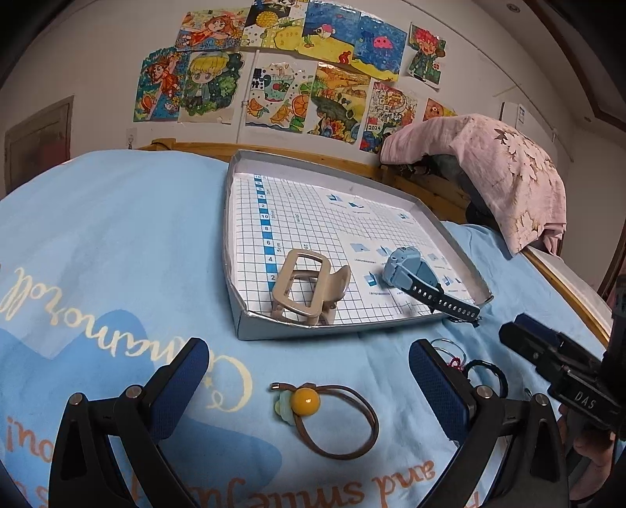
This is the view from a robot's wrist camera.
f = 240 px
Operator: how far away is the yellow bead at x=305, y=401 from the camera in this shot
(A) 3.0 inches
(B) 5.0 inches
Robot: B
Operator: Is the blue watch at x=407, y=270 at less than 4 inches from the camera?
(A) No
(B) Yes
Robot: A
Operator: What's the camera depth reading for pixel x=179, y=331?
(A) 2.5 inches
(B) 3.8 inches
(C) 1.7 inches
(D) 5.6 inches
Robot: D
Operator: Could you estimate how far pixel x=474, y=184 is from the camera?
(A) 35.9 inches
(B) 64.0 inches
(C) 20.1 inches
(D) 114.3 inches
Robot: C
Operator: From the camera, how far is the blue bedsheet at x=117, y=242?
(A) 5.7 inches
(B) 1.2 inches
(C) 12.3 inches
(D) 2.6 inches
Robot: A
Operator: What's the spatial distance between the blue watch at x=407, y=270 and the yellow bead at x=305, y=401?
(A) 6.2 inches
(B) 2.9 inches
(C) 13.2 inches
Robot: A
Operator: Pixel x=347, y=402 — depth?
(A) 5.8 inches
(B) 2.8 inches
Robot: A
